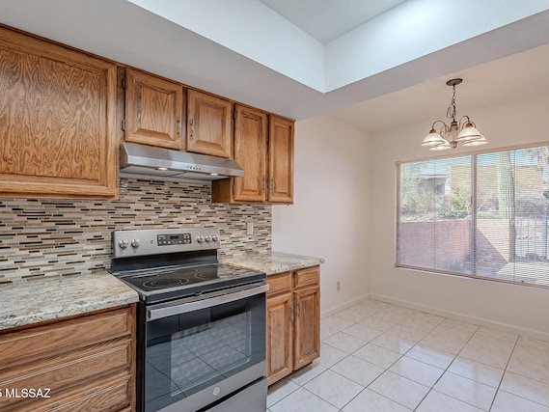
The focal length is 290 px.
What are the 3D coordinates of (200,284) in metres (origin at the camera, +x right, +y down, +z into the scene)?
(-0.40, 0.42, 1.60)

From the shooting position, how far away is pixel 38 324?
3.80 feet

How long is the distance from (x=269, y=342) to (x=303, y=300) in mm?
419

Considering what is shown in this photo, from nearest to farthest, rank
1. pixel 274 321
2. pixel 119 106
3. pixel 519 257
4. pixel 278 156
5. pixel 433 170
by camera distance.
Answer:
pixel 119 106, pixel 274 321, pixel 278 156, pixel 519 257, pixel 433 170

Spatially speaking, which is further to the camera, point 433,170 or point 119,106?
point 433,170

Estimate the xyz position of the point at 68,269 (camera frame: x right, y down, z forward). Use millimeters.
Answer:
(-1206, 374, 1730)

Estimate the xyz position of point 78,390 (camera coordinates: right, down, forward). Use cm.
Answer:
(-83, 78, 125)

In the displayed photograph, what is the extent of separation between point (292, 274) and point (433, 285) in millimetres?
2465

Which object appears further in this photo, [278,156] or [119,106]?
[278,156]

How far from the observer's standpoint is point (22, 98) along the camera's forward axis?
4.57ft

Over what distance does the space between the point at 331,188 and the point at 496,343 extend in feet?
7.59

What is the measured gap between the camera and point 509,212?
10.7 ft

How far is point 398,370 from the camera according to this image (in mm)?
2402

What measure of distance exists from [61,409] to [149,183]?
1313mm

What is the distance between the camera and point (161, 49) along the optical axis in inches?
60.9

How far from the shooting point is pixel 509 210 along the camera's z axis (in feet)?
10.7

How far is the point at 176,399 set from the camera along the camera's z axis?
4.87ft

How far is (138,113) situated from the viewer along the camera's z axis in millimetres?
1750

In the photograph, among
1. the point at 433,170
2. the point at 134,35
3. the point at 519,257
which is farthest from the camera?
the point at 433,170

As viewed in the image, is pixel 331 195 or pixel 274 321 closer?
pixel 274 321

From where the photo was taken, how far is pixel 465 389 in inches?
85.3

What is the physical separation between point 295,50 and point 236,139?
2.42 ft

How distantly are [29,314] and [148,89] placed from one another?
1315 mm
